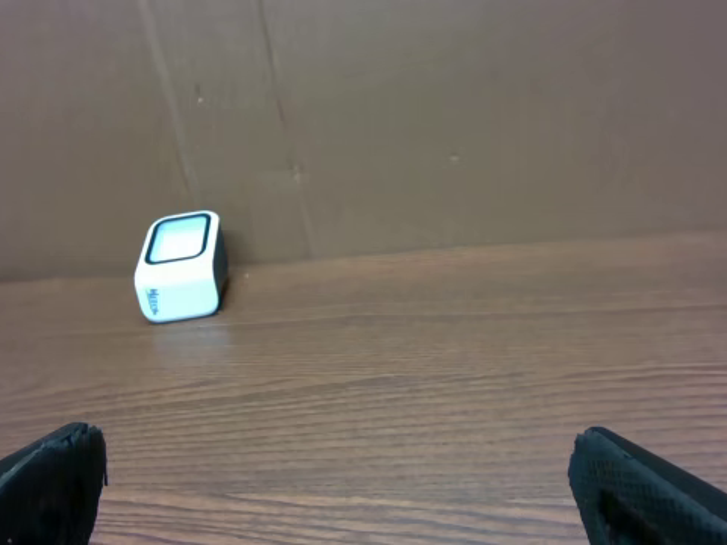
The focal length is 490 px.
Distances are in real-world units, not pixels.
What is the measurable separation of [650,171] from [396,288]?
0.319 meters

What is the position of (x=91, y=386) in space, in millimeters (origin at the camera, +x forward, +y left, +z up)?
(456, 260, -109)

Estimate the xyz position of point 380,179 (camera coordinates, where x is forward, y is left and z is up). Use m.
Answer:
(0.608, -0.021, 0.115)

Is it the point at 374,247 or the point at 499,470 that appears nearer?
the point at 499,470

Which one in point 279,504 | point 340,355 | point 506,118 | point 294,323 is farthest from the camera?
point 506,118

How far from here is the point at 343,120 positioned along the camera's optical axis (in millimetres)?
582

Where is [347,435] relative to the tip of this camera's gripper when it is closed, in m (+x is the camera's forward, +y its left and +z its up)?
(0.266, 0.007, -0.085)

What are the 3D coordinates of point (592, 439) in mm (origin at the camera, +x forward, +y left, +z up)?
(90, -41, -30)

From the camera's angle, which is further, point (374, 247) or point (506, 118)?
point (374, 247)

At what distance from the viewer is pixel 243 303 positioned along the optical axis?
573 mm

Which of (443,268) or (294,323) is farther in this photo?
(443,268)

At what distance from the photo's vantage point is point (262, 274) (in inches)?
25.17

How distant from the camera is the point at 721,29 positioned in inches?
19.83

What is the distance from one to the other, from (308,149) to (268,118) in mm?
59

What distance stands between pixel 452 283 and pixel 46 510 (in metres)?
0.498

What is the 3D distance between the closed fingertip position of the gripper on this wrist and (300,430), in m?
0.291

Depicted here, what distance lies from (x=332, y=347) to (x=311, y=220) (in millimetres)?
227

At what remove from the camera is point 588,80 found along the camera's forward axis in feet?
1.760

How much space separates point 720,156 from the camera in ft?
1.821

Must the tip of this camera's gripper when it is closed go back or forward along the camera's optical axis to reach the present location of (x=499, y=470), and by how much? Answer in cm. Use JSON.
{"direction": "forward", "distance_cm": 22.1}

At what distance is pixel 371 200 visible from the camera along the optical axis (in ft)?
2.038

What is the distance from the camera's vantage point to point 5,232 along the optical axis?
70.5 cm

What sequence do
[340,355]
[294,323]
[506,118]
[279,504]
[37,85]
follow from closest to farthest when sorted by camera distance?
[279,504] < [340,355] < [294,323] < [506,118] < [37,85]

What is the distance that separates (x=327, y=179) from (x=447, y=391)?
1.074ft

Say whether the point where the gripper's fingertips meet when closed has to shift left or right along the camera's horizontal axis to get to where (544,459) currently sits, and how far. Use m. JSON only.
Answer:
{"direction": "right", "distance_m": 0.120}

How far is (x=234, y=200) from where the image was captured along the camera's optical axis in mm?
642

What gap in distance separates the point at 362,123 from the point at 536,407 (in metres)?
0.374
